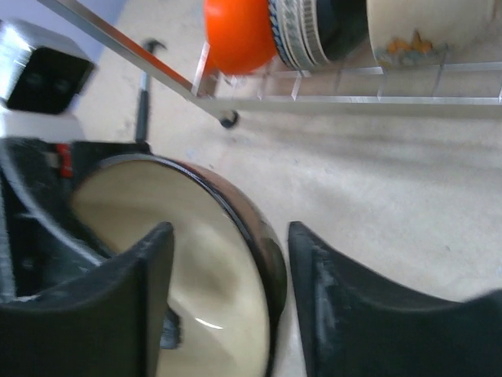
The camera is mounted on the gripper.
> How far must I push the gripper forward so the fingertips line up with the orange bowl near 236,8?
8.2 inches
